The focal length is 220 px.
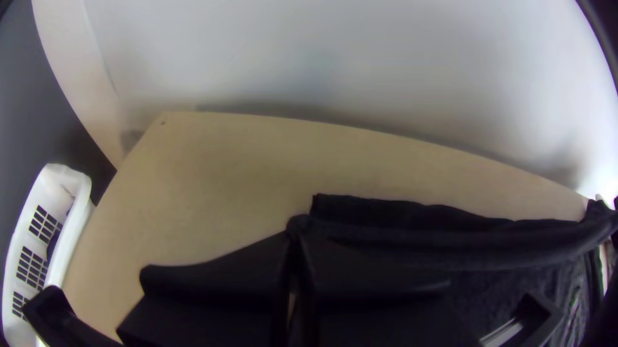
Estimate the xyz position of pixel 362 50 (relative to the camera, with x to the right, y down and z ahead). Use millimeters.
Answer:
(99, -184, 272)

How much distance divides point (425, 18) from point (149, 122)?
683 millimetres

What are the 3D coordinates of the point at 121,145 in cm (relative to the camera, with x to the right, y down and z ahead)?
(-70.0, -13.2, 70.2)

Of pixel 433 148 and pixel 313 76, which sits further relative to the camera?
pixel 313 76

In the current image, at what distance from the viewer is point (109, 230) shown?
17.8 cm

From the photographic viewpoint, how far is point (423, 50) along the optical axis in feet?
0.783

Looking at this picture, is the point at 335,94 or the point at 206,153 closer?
the point at 206,153

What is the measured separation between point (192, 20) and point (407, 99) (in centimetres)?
38.6

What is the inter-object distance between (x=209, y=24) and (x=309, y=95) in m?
0.215

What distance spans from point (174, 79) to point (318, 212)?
420mm

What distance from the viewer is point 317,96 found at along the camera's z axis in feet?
1.172

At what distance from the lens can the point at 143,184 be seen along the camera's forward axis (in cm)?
21.3

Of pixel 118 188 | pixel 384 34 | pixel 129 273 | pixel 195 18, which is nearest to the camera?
pixel 129 273

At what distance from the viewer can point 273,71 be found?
33.9 cm

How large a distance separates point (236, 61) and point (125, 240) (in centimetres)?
32.0

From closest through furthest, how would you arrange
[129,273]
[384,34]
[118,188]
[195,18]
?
[129,273], [118,188], [384,34], [195,18]

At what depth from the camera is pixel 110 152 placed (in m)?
0.812

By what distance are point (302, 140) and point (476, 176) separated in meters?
0.210

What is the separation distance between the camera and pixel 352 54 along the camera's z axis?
0.924 feet

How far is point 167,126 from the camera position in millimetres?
274

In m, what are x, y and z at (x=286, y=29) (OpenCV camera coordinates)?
(-0.010, -0.219, 0.274)

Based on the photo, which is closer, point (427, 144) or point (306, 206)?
point (306, 206)

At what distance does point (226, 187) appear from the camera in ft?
0.671
